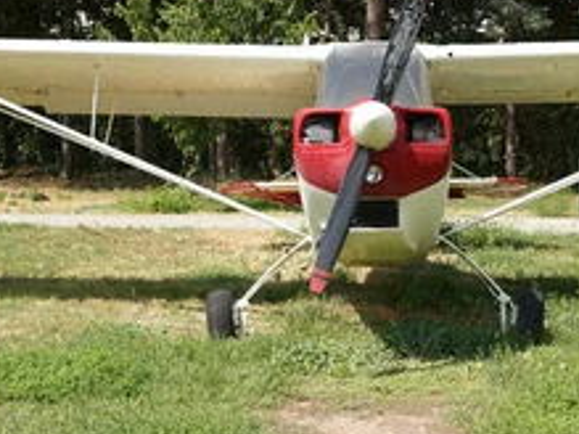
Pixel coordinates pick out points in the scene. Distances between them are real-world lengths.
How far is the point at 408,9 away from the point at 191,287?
4225 mm

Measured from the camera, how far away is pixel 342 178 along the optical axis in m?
7.55

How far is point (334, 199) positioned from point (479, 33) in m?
16.5

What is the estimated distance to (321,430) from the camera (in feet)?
21.0

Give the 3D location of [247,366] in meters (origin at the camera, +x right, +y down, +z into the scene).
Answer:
(-0.28, 1.01, 7.69)

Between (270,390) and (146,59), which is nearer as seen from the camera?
(270,390)

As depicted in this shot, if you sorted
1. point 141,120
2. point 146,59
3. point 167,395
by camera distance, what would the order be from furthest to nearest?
point 141,120 > point 146,59 > point 167,395

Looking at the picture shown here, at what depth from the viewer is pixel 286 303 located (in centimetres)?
1014

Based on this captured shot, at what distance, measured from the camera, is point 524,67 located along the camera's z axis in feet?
32.0

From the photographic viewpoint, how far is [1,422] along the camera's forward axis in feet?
21.0

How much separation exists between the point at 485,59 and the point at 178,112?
3.61 meters

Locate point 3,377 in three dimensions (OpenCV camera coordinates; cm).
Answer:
(-179, 100, 729)

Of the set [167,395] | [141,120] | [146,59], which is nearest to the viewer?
[167,395]

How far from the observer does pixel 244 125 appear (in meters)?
23.9

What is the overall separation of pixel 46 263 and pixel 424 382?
20.4 ft

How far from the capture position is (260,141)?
24.4 m

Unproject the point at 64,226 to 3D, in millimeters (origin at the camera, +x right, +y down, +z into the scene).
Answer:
(-3083, 119, 15796)

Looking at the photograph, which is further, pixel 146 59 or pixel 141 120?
pixel 141 120

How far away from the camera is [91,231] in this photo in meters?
15.3

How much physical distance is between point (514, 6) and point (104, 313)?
45.1ft

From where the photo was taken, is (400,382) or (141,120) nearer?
(400,382)

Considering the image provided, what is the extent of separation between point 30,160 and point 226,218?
34.6 feet

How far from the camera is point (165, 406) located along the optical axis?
262 inches
